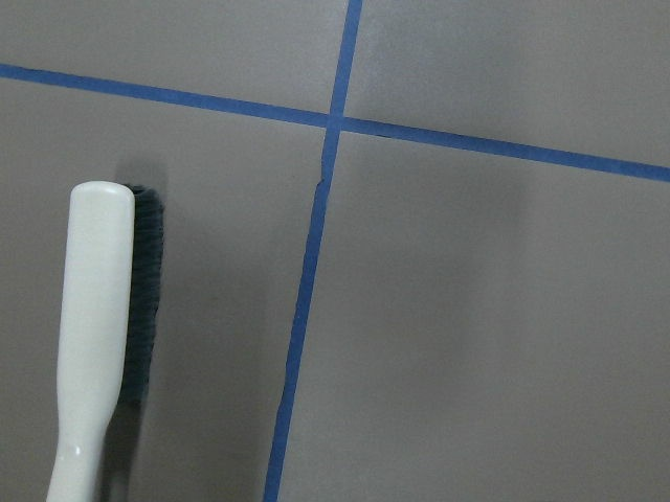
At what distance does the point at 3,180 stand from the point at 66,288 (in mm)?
118

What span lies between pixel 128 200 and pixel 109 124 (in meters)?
0.08

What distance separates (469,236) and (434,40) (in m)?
0.14

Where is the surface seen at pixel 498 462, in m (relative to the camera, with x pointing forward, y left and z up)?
(0.334, -0.112, -0.148)

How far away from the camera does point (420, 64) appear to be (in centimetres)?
34.6

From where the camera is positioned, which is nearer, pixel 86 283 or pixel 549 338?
pixel 86 283

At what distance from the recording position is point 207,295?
0.34m

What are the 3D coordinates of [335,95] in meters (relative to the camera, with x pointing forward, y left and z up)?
(0.346, 0.001, 0.110)

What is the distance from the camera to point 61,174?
35.0cm

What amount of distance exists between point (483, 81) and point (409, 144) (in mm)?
69

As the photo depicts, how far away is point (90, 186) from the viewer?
0.30 metres

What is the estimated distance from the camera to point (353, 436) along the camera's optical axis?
1.108ft

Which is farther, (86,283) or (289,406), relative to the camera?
(289,406)

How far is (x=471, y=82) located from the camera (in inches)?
13.55

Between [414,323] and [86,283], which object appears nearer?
[86,283]

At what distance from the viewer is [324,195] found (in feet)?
1.13

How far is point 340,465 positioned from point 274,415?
5.7cm

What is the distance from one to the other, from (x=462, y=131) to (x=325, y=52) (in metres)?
0.11

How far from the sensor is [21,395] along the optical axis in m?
0.34

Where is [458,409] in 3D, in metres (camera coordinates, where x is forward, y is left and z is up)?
(0.337, -0.085, -0.112)

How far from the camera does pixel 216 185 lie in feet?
1.14
